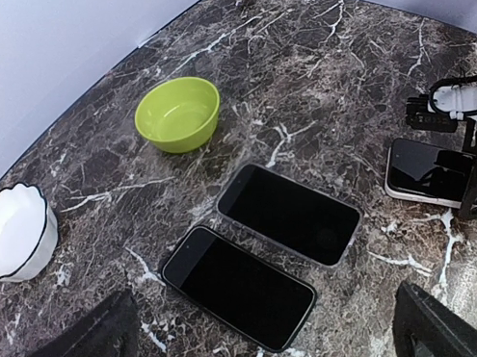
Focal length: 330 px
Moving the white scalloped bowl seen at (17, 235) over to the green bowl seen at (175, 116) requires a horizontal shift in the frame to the right.
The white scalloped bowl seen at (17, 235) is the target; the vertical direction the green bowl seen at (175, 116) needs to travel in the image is down.
